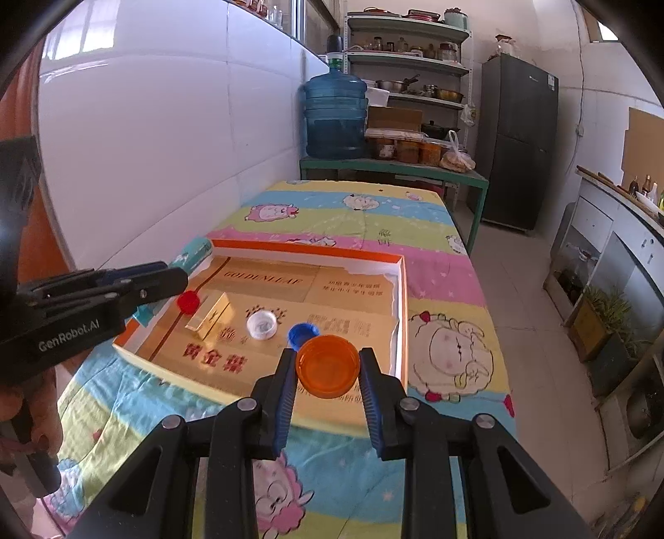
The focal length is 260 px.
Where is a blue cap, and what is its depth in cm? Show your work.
Location: (303, 332)
Edges: (288, 343), (313, 324)
Size in pixels = sqrt((313 - 288)**2 + (343 - 324)**2) = 31 px
Real size ~ 3.2 cm
Distance from the camera = focal length * real size / size in pixels = 260 * 3.2 / 31 = 26.8 cm
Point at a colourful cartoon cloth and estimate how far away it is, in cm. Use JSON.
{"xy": [328, 485], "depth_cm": 14.8}
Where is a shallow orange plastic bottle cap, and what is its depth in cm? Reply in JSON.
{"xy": [328, 362], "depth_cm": 11.7}
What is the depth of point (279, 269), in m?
0.355
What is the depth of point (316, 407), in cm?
20.0
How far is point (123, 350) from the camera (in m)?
0.197
